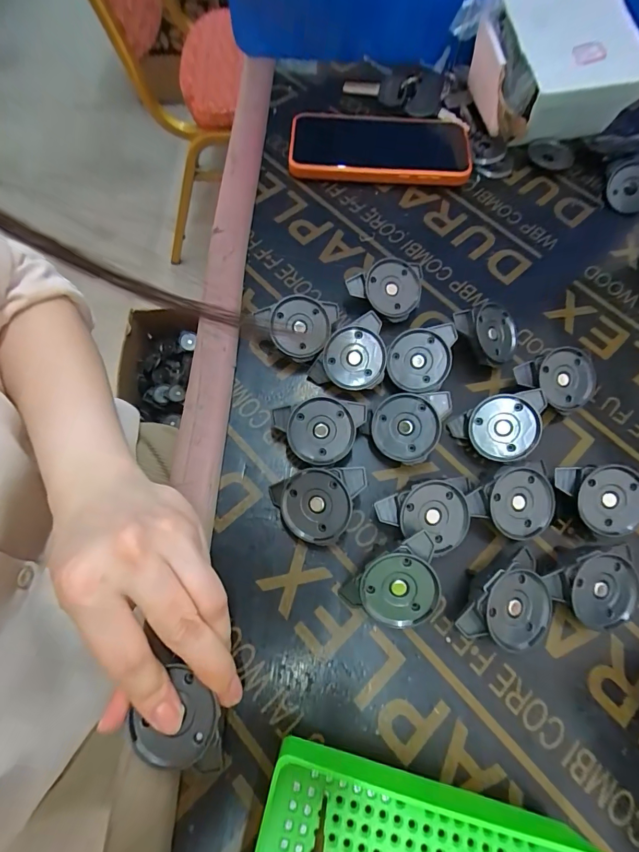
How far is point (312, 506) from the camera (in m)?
0.228
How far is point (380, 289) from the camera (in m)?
0.287
